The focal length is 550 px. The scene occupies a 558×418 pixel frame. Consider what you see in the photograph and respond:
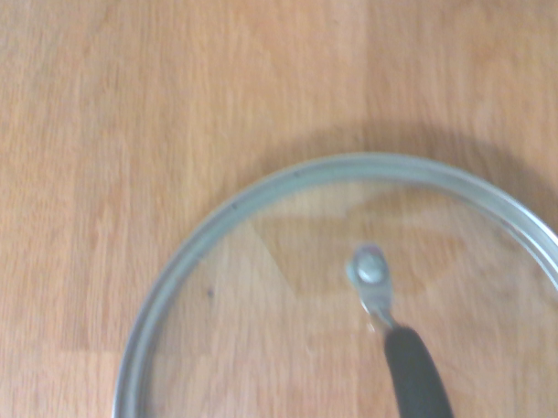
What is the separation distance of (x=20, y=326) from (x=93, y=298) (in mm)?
26

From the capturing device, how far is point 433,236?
0.198 m

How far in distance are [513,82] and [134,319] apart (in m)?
0.160

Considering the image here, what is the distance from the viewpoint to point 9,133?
0.198 m

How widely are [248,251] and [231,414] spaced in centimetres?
5.6

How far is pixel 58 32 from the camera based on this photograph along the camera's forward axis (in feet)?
0.658

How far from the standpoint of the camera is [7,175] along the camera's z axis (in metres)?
0.197

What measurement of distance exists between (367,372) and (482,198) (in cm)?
7.3

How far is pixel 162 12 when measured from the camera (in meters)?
0.202

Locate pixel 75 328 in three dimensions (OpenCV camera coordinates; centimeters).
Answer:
(-7.0, 4.1, 19.4)

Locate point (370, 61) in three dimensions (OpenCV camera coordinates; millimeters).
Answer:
(33, -54, 202)

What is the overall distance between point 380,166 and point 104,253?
0.101 metres

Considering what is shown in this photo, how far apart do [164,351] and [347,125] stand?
10.3 cm

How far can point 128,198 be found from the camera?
198mm

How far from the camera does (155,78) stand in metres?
0.201

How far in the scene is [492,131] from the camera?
0.201m

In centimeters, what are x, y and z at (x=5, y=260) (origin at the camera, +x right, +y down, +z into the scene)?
(-9.5, 1.8, 19.5)

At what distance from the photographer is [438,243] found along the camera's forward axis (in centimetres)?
19.8
